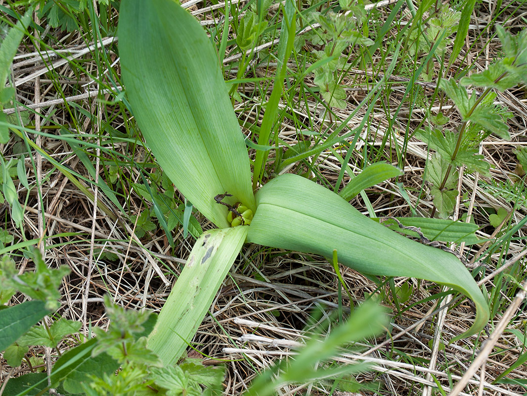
Find the distance between the nettle leaf at (492, 78) and the camera. In cm, please. Digits only.

31.4

What's the overall length of the nettle leaf at (492, 78)? In cm, please. Digits only.

3.1

Report the point-to-point distance between the nettle leaf at (492, 78) and the green leaf sheath at (352, 237). In cm, please. Digits only.

12.0

The green leaf sheath at (352, 237) — depth? In cm, please. Digits only.

31.4

